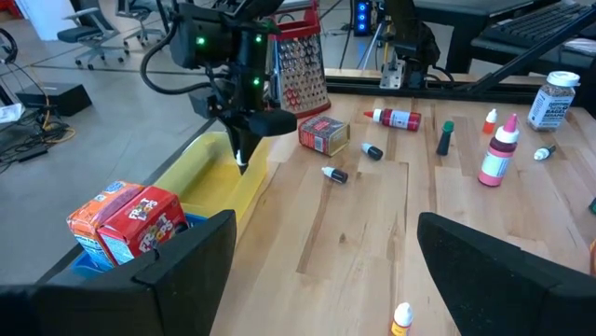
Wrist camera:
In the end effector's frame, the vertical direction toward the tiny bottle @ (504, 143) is down.
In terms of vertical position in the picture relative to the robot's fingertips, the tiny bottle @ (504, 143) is further up.
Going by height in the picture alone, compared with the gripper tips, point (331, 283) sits lower.
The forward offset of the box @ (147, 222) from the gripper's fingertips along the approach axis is 17.1 cm.
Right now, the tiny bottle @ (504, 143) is 38.1 cm from the gripper tips.
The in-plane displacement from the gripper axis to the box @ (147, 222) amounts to 16.5 cm left and 9.7 cm down.
